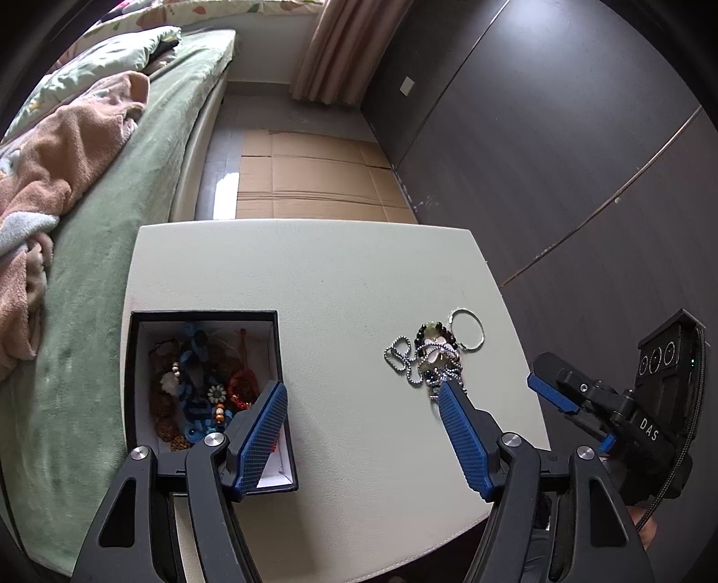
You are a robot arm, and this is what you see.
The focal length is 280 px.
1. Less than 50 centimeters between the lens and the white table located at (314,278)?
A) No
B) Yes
B
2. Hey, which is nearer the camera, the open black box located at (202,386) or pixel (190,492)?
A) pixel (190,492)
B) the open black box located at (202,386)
A
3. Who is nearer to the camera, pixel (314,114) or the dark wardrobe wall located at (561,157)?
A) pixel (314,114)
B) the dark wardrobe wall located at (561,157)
B
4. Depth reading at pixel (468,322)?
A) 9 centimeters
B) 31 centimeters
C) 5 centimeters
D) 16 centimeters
B
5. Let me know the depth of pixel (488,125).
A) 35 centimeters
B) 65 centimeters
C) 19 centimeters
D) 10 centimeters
B
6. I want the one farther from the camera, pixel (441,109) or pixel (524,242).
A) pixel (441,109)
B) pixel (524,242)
A
